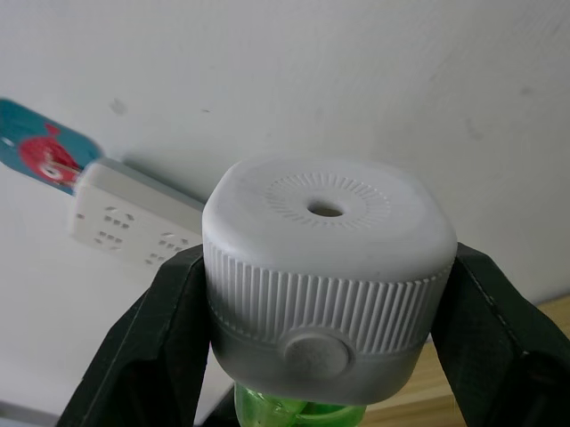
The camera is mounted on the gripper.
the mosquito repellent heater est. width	0.050 m.
